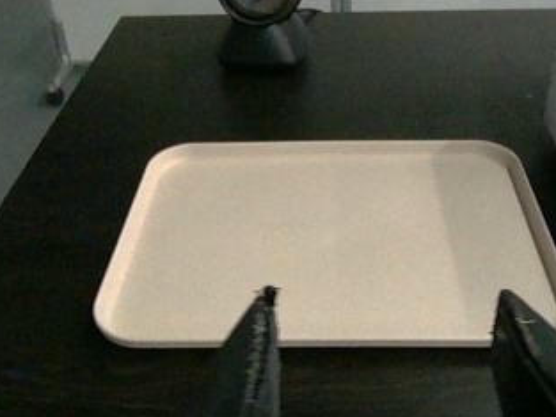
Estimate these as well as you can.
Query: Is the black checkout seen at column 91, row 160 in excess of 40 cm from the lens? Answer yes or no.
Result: Yes
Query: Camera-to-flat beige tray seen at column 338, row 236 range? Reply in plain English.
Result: Approximately 52.1 cm.
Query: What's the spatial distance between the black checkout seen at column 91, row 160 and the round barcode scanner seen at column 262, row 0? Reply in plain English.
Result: 23.7 cm or so.
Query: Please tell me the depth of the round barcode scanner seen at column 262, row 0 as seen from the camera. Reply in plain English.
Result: About 71.2 cm from the camera.
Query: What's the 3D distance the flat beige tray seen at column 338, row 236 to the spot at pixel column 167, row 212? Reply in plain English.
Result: The distance is about 13.4 cm.
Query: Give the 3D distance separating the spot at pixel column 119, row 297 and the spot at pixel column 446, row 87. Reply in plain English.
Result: 38.4 cm
